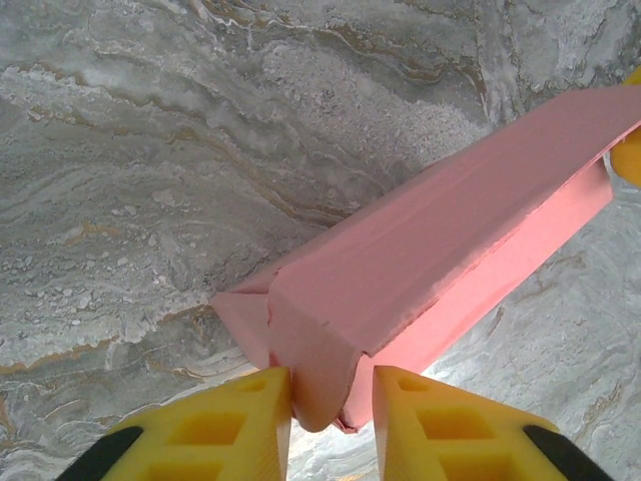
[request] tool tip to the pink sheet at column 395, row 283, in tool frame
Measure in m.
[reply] 0.014 m right / 0.024 m up / 0.008 m forward
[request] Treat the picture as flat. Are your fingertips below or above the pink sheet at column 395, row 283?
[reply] below
